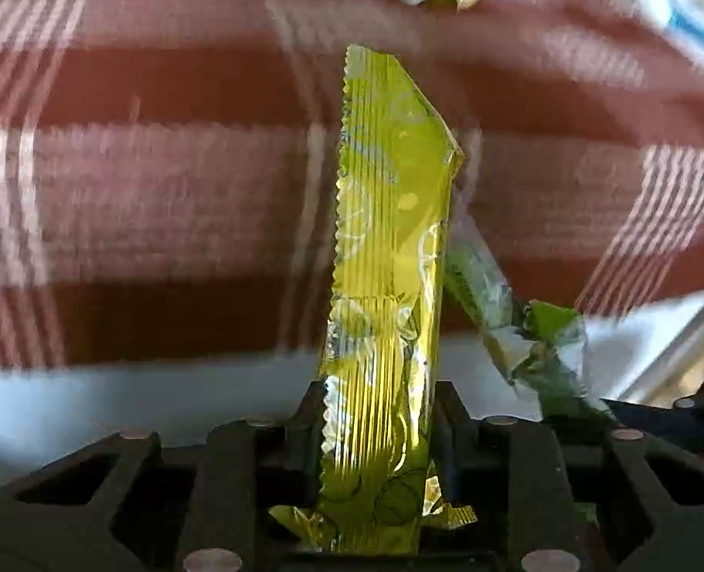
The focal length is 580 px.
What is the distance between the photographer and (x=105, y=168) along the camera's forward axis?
231 mm

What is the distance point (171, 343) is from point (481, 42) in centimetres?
27.9

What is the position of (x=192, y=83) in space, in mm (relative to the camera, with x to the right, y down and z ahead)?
(-77, -95, 258)

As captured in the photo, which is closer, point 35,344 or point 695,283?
point 35,344

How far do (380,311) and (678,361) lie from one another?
649mm

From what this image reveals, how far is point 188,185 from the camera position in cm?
24.7

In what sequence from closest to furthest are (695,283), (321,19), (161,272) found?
(161,272), (321,19), (695,283)

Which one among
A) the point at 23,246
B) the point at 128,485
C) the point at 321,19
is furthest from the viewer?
the point at 321,19

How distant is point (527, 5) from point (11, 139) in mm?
433

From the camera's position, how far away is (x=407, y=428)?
0.113 metres

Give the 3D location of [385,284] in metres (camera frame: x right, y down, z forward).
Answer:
(0.007, 0.000, 0.115)

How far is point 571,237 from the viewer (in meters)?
0.330

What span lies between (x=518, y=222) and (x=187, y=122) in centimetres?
18.3

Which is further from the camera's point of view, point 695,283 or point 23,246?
point 695,283

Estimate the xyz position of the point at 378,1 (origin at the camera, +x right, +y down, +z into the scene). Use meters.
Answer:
(0.017, -0.205, 0.383)

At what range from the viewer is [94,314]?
27.6cm

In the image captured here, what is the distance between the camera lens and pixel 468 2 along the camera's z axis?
424mm

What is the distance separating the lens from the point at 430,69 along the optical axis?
31.4 cm

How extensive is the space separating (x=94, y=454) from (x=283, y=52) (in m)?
0.258

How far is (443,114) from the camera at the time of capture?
0.278 m

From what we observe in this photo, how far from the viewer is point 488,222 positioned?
30.5cm

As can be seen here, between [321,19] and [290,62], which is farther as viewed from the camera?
[321,19]

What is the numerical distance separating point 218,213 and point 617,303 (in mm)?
287
